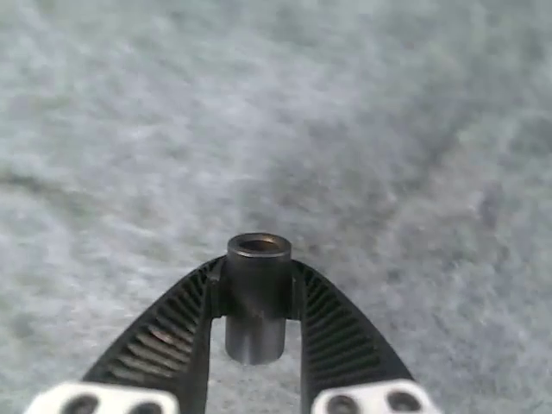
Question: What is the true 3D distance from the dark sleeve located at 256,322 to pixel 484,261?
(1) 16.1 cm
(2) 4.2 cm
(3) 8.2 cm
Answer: (3)

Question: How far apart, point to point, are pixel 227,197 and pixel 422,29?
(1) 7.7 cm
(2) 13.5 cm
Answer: (1)

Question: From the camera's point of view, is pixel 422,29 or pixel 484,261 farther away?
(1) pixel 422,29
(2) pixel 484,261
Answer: (2)

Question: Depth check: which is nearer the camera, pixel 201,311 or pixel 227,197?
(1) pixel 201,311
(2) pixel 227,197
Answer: (1)

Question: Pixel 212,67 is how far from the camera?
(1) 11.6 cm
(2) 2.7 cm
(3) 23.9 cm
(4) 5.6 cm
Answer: (1)

